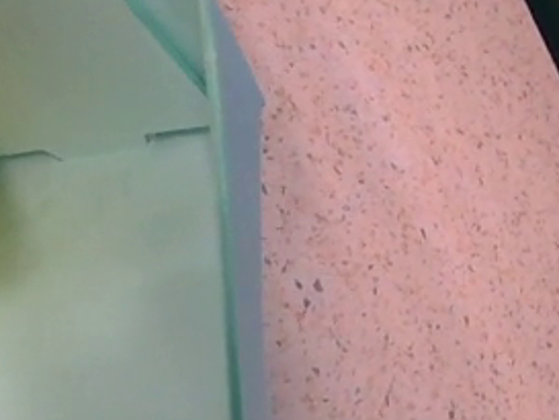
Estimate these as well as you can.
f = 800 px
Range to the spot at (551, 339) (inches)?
14.5 inches.
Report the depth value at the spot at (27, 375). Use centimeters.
13.6 centimeters.
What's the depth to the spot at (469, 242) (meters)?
0.347 meters.
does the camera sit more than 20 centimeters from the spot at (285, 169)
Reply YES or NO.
YES.
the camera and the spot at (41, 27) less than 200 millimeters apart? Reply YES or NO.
YES.
